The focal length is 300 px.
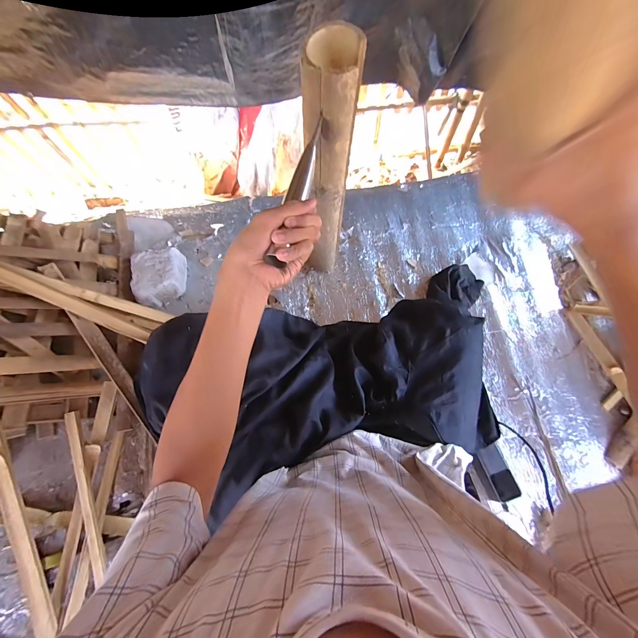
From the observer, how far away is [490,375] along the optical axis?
0.757 metres

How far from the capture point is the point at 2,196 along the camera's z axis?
5.110 feet

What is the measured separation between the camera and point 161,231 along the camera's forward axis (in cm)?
87.9

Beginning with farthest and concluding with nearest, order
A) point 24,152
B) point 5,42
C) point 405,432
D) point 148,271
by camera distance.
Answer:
point 24,152
point 5,42
point 148,271
point 405,432

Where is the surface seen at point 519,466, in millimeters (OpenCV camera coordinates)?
(457, 336, 684)

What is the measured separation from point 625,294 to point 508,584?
0.239 m

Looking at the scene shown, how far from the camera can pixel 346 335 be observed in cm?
70.2

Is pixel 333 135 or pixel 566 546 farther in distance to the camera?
pixel 333 135

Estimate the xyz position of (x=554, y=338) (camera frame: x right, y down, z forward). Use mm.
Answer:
(614, 51, 782)

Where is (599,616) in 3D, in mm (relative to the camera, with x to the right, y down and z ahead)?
(185, 196, 198)

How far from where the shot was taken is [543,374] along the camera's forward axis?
0.751 m

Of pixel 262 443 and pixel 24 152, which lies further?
pixel 24 152

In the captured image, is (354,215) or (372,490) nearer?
(372,490)

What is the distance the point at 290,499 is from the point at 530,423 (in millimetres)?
643

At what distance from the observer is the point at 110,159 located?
4.923ft

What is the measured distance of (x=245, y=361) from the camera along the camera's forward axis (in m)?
0.387

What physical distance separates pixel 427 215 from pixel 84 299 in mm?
924

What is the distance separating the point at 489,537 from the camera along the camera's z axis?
1.034 ft

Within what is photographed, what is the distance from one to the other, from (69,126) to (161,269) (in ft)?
3.825

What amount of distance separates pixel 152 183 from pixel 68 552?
159.9 centimetres

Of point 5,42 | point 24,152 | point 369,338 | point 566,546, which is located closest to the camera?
point 566,546

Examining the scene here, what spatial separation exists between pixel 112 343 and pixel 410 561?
28.80 inches

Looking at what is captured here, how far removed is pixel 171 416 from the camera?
35.5 cm
